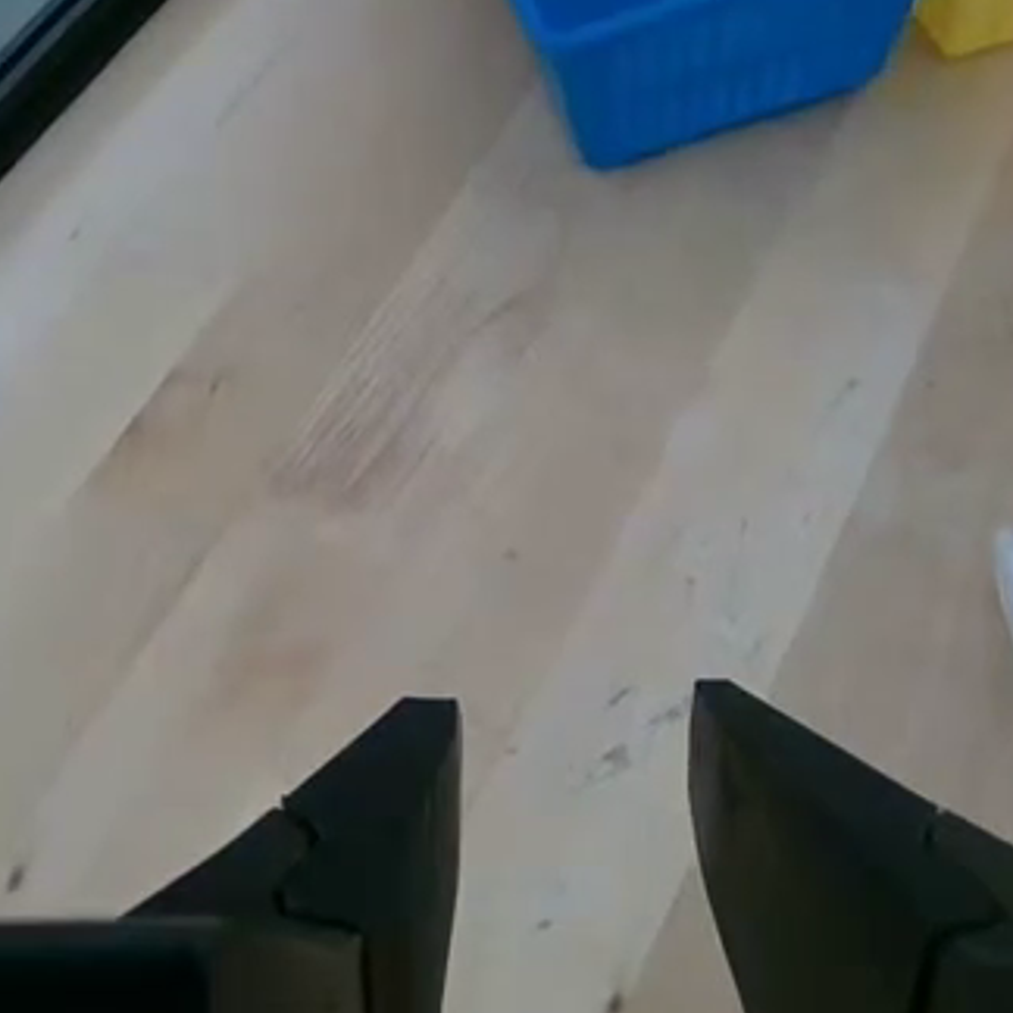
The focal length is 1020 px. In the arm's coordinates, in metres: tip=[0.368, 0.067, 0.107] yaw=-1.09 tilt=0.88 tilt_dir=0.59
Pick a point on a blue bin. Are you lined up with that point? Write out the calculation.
Blue bin: pixel (692, 48)
Going straight down, the gripper lands at: (600, 908)
Error right in the picture ≈ 0.037 m
Error up in the picture ≈ 0.203 m
Picture right, in the arm's axes = (cos(yaw), sin(yaw)) = (cos(-1.09), sin(-1.09)) = (0.462, -0.887)
Picture up, in the arm's axes = (-sin(yaw), cos(yaw)) = (0.887, 0.462)
Move = error right * picture right + error up * picture up = 0.037 * (0.462, -0.887) + 0.203 * (0.887, 0.462) = (0.197, 0.061) m
Target = tip + move = (0.368, 0.067) + (0.197, 0.061) = (0.565, 0.128) m
Length of the move = sqrt(0.197^2 + 0.061^2) = 0.206 m
Lined up (within 0.02 m)? 0.206 >= 0.02, so no
